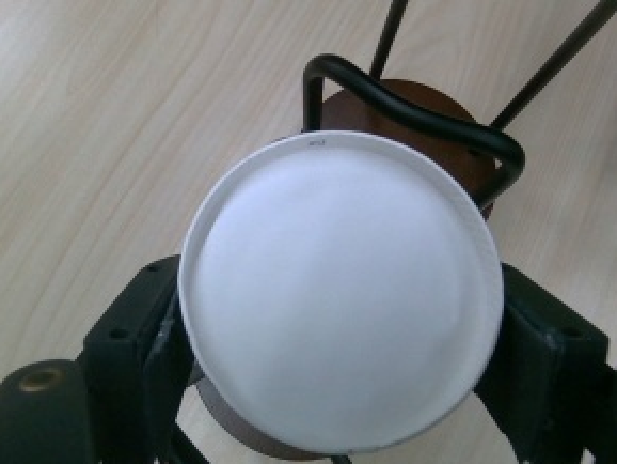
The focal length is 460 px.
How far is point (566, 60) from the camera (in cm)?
17.1
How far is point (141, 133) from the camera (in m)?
0.259
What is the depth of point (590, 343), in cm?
6.7
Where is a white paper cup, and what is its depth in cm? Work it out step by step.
Location: (340, 274)
Endpoints: (268, 146), (412, 434)
Span in the image = √((412 − 268)² + (434 − 146)²) = 322 px
Actual span ≈ 5.5 cm
Distance = focal length × actual span / span in the image = 460 × 5.5 / 322 = 7.9 cm
